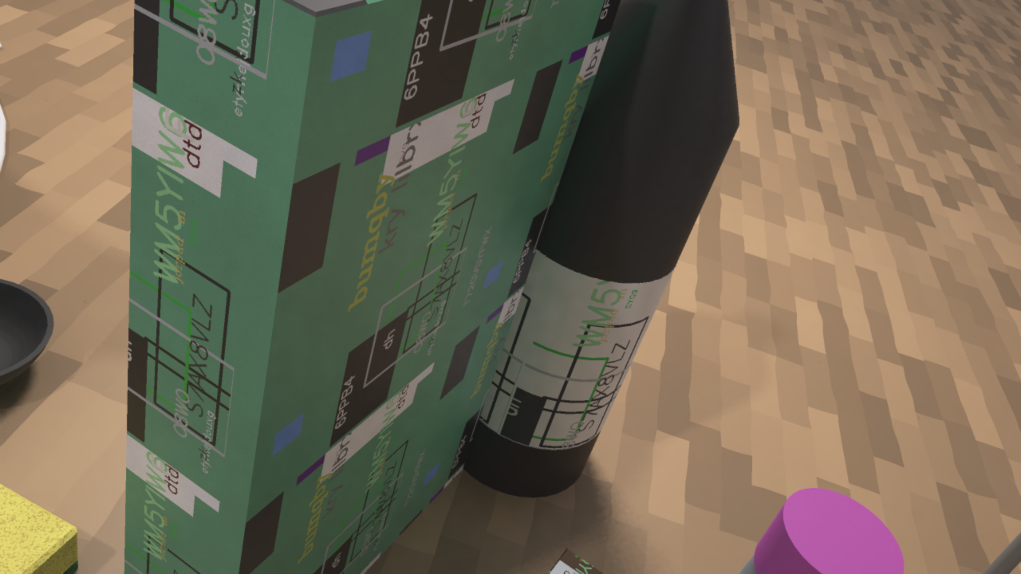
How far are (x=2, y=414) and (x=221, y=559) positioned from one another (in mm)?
224

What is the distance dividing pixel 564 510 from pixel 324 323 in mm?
279

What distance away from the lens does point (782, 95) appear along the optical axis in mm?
1176

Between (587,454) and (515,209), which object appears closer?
(515,209)

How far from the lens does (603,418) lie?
0.493 m

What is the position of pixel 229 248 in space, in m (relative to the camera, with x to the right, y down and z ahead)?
(-0.074, -0.010, 0.236)

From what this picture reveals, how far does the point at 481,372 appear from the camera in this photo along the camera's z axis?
17.44 inches

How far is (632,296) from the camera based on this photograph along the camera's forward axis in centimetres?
42.6

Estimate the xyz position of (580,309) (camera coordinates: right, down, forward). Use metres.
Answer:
(0.033, 0.011, 0.427)

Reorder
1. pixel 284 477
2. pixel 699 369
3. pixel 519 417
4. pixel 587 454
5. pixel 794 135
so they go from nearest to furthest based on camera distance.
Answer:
pixel 284 477 < pixel 519 417 < pixel 587 454 < pixel 699 369 < pixel 794 135

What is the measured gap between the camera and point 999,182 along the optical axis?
3.688 feet

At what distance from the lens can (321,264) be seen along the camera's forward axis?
247mm

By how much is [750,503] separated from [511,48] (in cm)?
36.7

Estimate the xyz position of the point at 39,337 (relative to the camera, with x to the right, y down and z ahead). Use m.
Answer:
(-0.255, 0.027, 0.483)

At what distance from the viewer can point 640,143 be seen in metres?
0.376

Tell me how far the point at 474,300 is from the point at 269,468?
0.124 m

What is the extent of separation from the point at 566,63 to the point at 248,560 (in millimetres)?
211

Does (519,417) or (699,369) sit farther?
(699,369)

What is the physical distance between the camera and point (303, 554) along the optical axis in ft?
1.148

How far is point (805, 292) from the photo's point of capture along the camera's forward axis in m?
0.775

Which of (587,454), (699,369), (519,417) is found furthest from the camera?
(699,369)

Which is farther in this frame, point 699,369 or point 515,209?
point 699,369

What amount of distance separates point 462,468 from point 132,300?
0.893 ft
